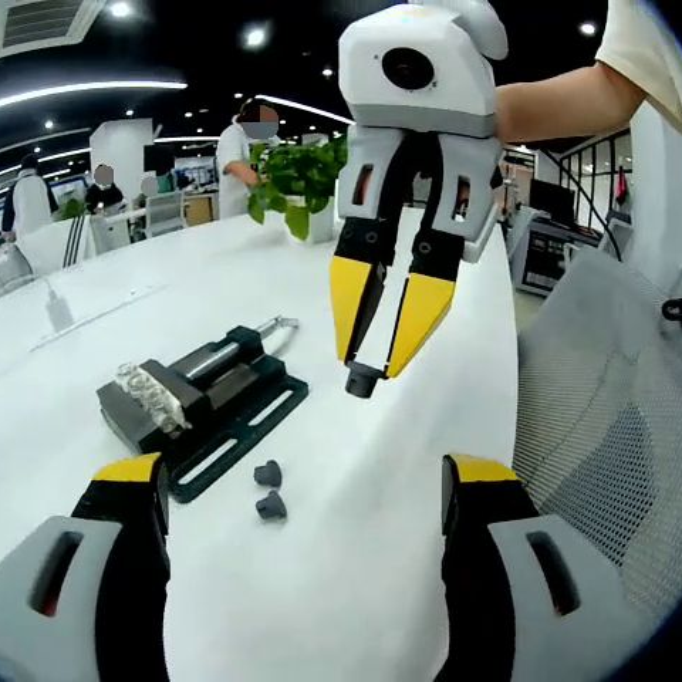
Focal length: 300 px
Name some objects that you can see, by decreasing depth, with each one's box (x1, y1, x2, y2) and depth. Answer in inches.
1. white office chair: [145, 190, 186, 237]; 110.9 in
2. green potted plant: [58, 197, 87, 220]; 84.4 in
3. green potted plant: [249, 136, 347, 243]; 26.5 in

